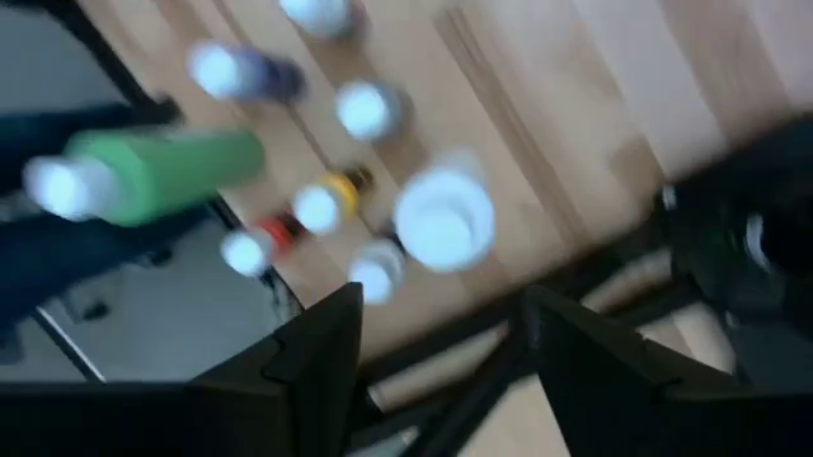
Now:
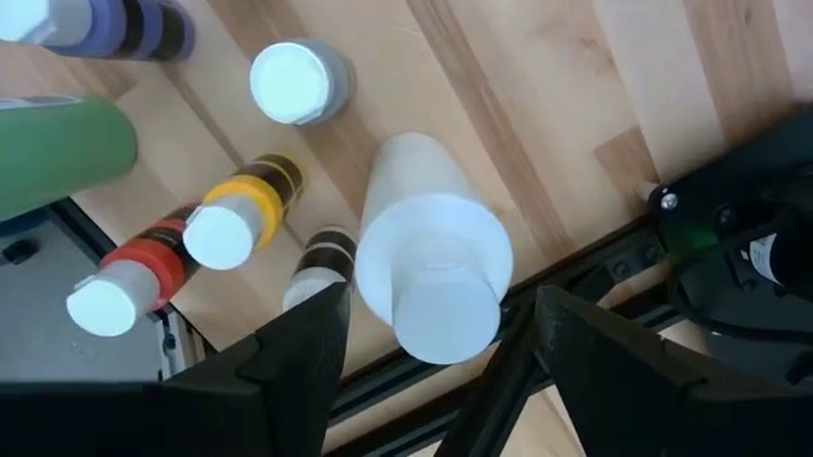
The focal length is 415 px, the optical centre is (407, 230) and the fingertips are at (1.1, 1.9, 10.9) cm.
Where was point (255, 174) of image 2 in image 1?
[342, 178]
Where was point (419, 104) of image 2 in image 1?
[462, 125]
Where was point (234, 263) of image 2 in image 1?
[323, 238]
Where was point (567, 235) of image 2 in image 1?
[586, 229]
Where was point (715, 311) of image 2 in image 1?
[733, 297]
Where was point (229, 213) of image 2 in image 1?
[321, 206]
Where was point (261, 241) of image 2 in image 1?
[342, 225]
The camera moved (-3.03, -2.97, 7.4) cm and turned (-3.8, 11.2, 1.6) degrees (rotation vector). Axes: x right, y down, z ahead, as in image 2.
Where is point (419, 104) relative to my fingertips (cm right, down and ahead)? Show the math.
Same point in image 1: (462, 125)
Lens distortion: small
Corrected for the turn = (462, 125) rotated by (3.8, -11.2, -1.6) degrees = (377, 95)
Parallax in x = 377 − 419 = -42 px
Pixels from centre = 377 − 407 = -30 px
Depth = (focal length × move right − pixels from centre × move ahead) / parallax = (415 × (-3.03) − (-30) × 7.4) / (-42) = (-1257.45 − (-222)) / (-42) = -1035.45 / (-42) = 24.7 cm
Right of the camera = (x − centre x) × depth / focal length = (419 − 407) × 24.7 / 415 = 0.7 cm
Down from the camera = (y − centre y) × depth / focal length = (104 − 230) × 24.7 / 415 = -7.5 cm
Offset = (right, down, depth) − fingertips = (0.7, -7.5, 24.7) − (1.1, 1.9, 10.9) = (-0.4, -9.4, 13.8) cm
Would the fingertips close on that exact spot? no
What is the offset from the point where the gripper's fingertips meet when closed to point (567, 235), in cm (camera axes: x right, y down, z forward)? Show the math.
Same point in image 1: (586, 229)
Lens distortion: small
Corrected for the turn = (586, 229) rotated by (3.8, -11.2, -1.6) degrees = (496, 199)
Parallax in x = 496 − 567 = -71 px
Pixels from centre = 496 − 407 = 89 px
Depth = (focal length × move right − pixels from centre × move ahead) / parallax = (415 × (-3.03) − 89 × 7.4) / (-71) = (-1257.45 − 658.6) / (-71) = -1916.05 / (-71) = 27.0 cm
Right of the camera = (x − centre x) × depth / focal length = (567 − 407) × 27.0 / 415 = 10.4 cm
Down from the camera = (y − centre y) × depth / focal length = (235 − 230) × 27.0 / 415 = 0.3 cm
Offset = (right, down, depth) − fingertips = (10.4, 0.3, 27.0) − (1.1, 1.9, 10.9) = (9.3, -1.6, 16.1) cm
Would the fingertips close on that exact spot? no
